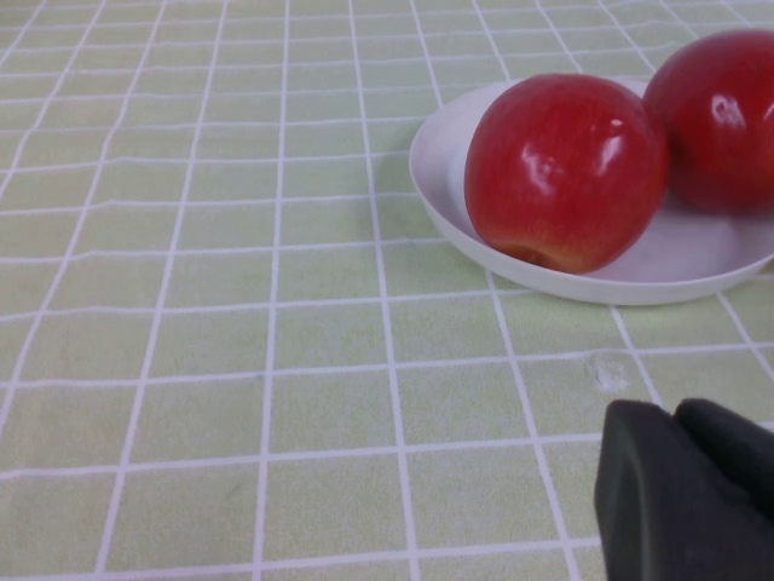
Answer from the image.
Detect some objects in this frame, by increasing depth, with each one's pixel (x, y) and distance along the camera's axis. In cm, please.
- red apple: [564, 172], 27.6 cm
- red apple: [714, 97], 30.9 cm
- white bowl: [683, 254], 33.2 cm

